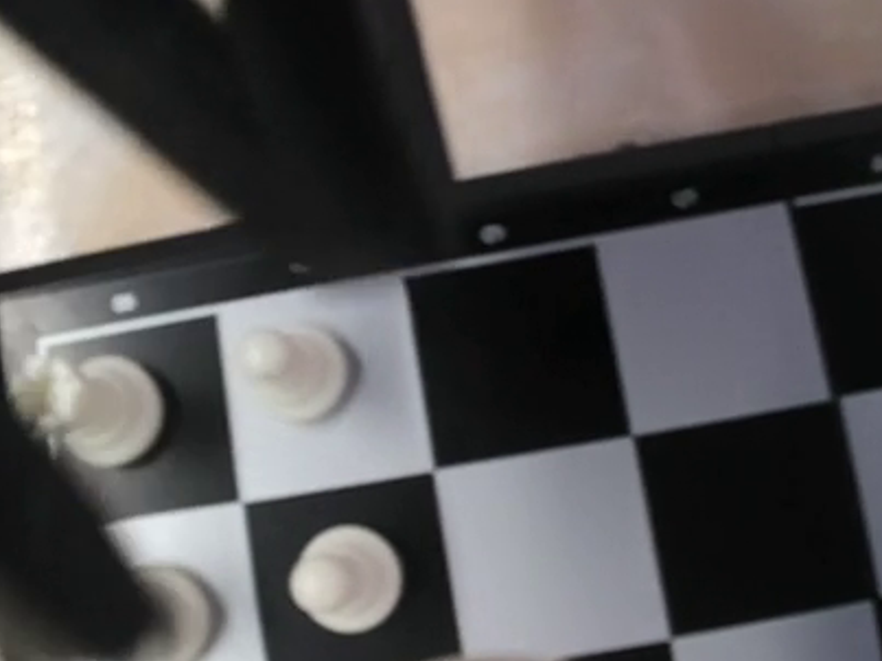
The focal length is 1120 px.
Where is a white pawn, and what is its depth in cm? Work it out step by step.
Location: (298, 366)
Edge pixels: (297, 329), (297, 421)
Apparent size = 421 - 329 = 92 px
Actual size: about 1.4 cm
Depth = focal length * actual size / apparent size = 1120 * 1.4 / 92 = 17.0 cm
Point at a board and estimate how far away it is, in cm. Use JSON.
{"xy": [828, 469], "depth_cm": 16.8}
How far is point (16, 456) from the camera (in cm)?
5.1
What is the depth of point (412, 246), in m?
0.086
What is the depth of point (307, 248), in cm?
9.2
